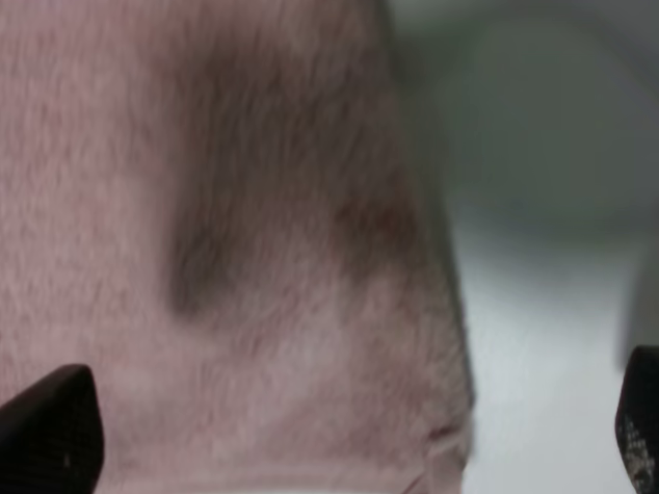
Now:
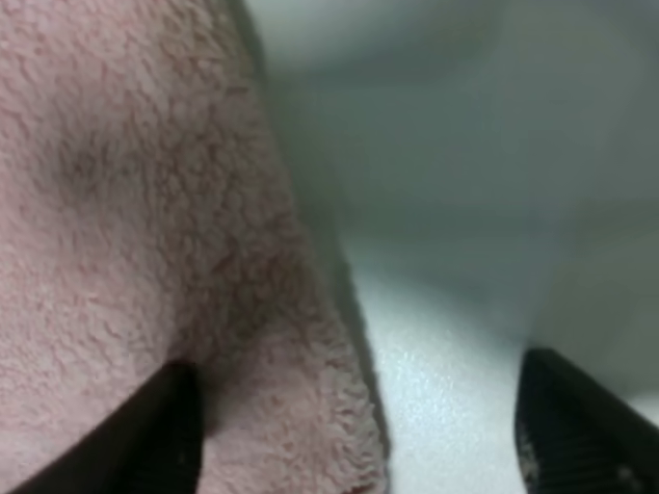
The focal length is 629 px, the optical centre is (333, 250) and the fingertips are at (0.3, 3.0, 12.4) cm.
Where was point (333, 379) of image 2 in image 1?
[430, 324]
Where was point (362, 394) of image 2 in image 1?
[455, 341]
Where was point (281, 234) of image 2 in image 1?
[397, 186]
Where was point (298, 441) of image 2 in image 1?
[396, 380]
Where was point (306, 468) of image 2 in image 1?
[401, 405]
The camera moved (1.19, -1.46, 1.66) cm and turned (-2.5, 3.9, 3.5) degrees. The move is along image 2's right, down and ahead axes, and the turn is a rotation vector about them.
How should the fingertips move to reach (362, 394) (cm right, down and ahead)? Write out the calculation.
Same point in image 1: (455, 341)
Lens distortion: small
Without the rotation = (455, 341) rotated by (2.5, -3.9, -3.5) degrees = (415, 306)
Parallax in y = 306 − 394 = -88 px
Pixels from centre = 306 − 250 = 56 px
Depth = (focal length × move down − pixels from centre × move ahead) ÷ parallax = (629 × (-1.46) − 56 × 1.66) ÷ (-88) = (-918.34 − 92.96) ÷ (-88) = -1011.3 ÷ (-88) = 11.5 cm
Right of the camera = (x − centre x) × depth ÷ focal length = (362 − 333) × 11.5 ÷ 629 = 0.5 cm
Down from the camera = (y − centre y) × depth ÷ focal length = (394 − 250) × 11.5 ÷ 629 = 2.6 cm
From the fingertips = (right, down, depth) − fingertips = (0.5, 2.6, 11.5) − (0.3, 3.0, 12.4) = (0.2, -0.4, -0.9) cm
If I closed now, would that point be between the fingertips? yes
